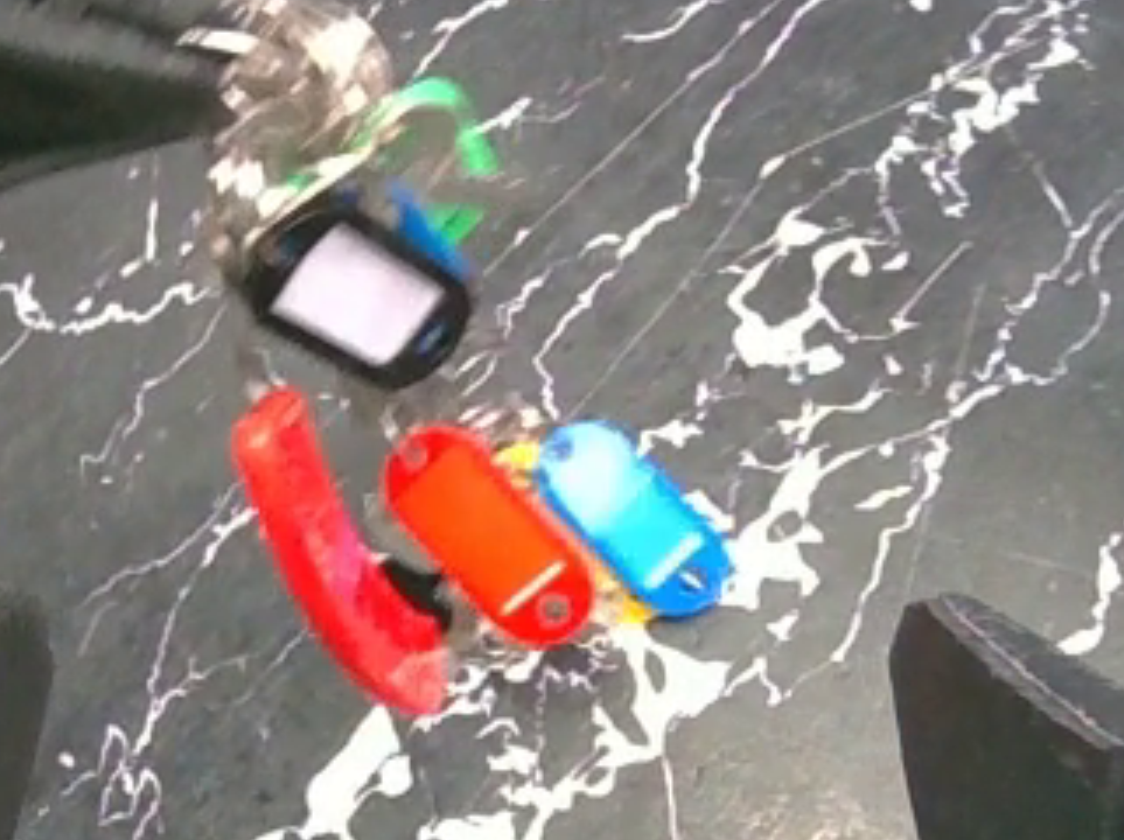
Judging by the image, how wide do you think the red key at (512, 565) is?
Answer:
0.022 meters
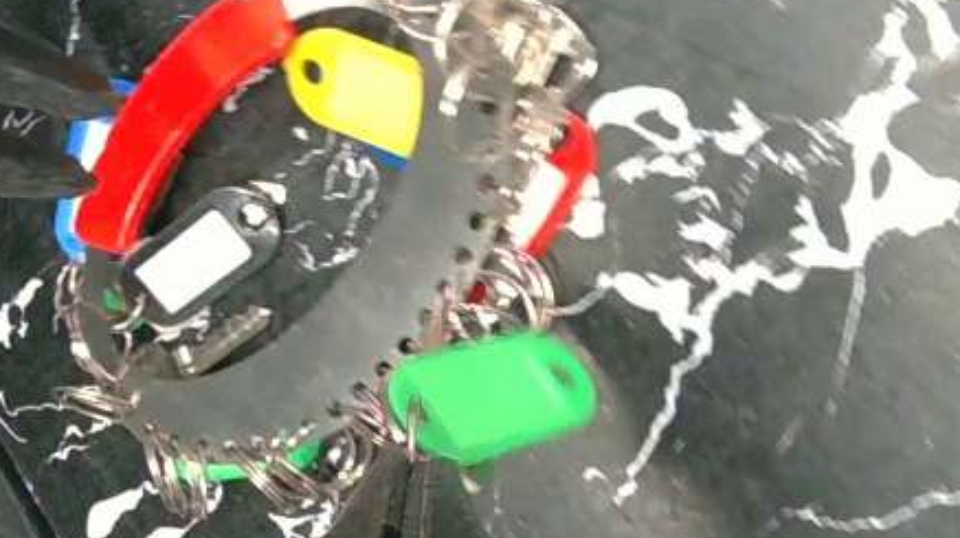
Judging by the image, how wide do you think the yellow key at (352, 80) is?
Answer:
0.021 meters
